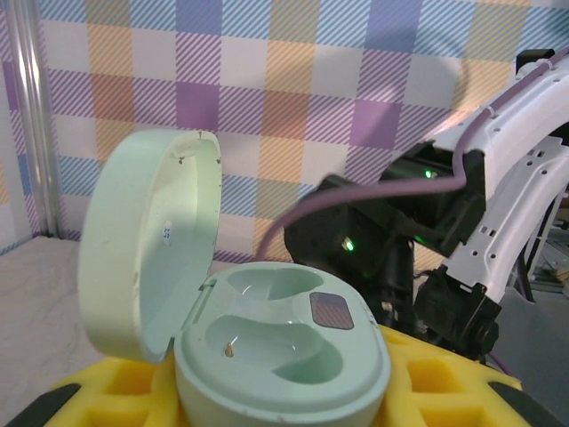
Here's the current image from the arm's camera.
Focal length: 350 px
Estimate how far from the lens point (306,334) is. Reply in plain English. The depth at point (306,334) is 0.07 m.
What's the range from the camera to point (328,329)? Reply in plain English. Relative to the camera, point (328,329) sits at a depth of 0.07 m.
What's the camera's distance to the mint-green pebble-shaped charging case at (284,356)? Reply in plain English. The distance from the camera to the mint-green pebble-shaped charging case at (284,356) comes out to 0.07 m.
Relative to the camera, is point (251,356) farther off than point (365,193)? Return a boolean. false
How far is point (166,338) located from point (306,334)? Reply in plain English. The straight-line distance between point (166,338) and point (306,334) is 0.03 m.
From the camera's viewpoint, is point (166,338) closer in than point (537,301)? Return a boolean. true
